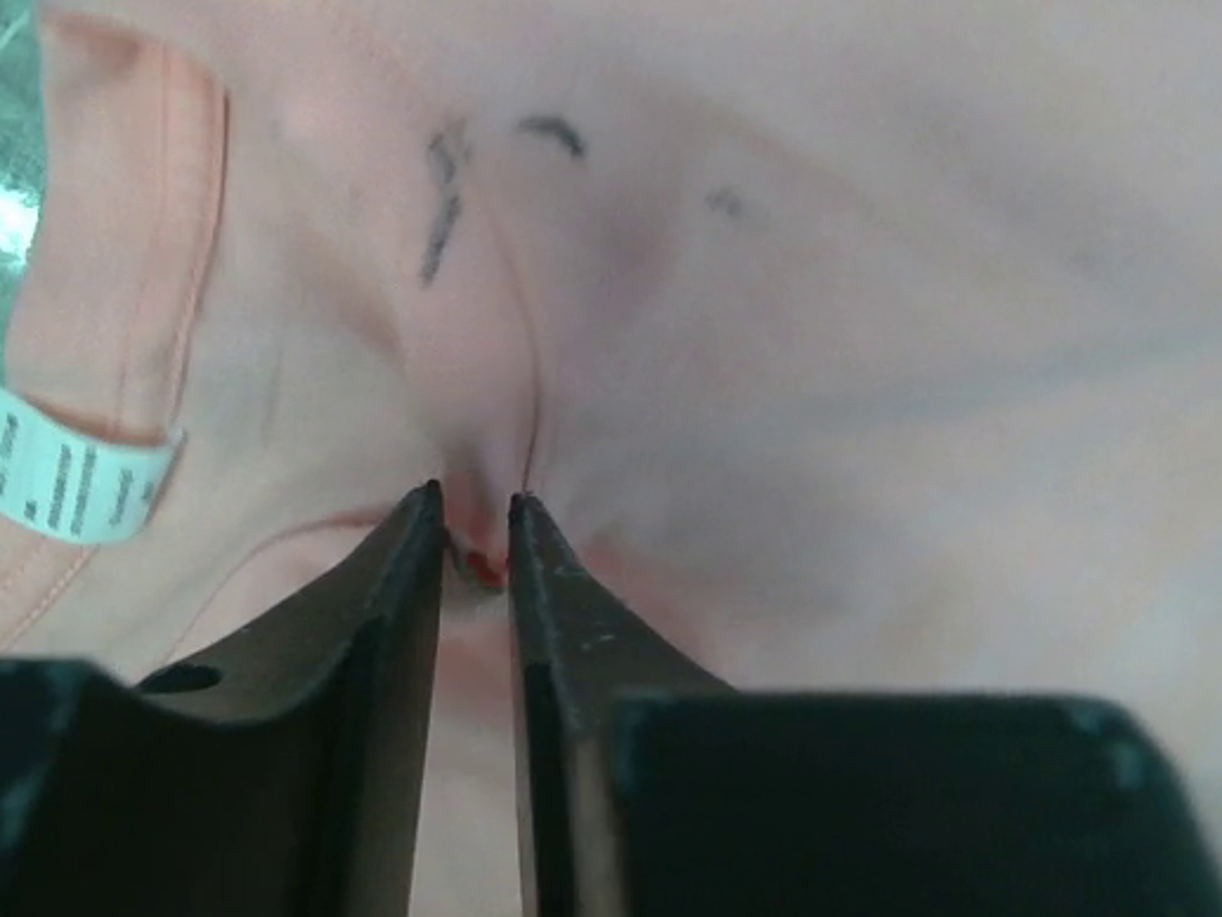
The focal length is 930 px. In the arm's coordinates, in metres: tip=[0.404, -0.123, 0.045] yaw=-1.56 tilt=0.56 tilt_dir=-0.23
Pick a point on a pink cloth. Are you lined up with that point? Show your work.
Pink cloth: at (826, 185)
Where the gripper would land: (461, 451)
Error right in the image ~ 0.067 m
Error up in the image ~ 0.048 m
Image right, in the arm's axes = (cos(yaw), sin(yaw)) = (cos(-1.56), sin(-1.56)) = (0.011, -1.000)
Image up, in the arm's axes = (-sin(yaw), cos(yaw)) = (1.000, 0.011)
Move = error right * image right + error up * image up = 0.067 * (0.011, -1.000) + 0.048 * (1.000, 0.011) = (0.049, -0.066) m
New position = tip + move = (0.404, -0.123) + (0.049, -0.066) = (0.453, -0.189) m
Length of the move = sqrt(0.049**2 + (-0.066)**2) = 0.082 m
Lined up (within 0.02 m)? 0.082 >= 0.02, so no
